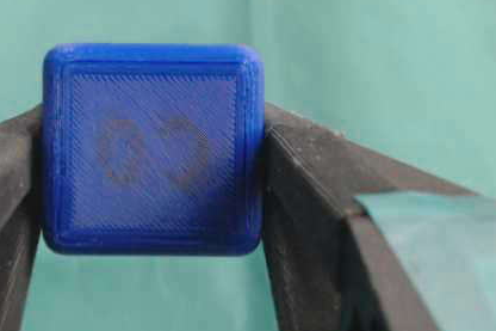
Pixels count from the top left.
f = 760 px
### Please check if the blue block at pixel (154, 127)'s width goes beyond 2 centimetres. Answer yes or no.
Yes.

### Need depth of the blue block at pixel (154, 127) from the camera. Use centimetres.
14.5 centimetres.

